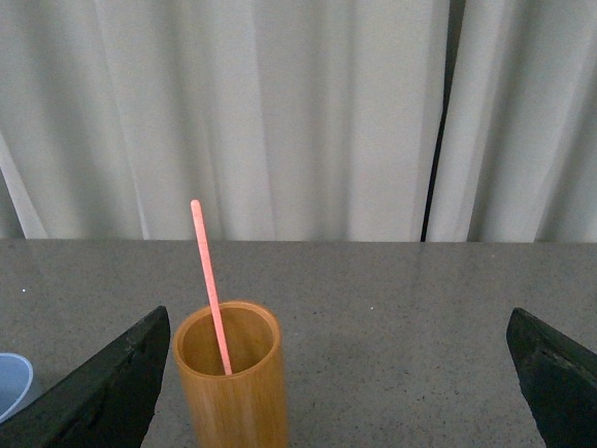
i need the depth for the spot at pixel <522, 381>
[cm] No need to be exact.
9 cm.
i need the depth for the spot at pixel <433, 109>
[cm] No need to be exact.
55 cm.
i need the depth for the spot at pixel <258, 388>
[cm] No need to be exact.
28 cm.
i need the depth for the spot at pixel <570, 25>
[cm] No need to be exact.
50 cm.
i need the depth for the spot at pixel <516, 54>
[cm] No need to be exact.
54 cm.
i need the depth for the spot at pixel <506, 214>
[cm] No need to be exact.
64 cm.
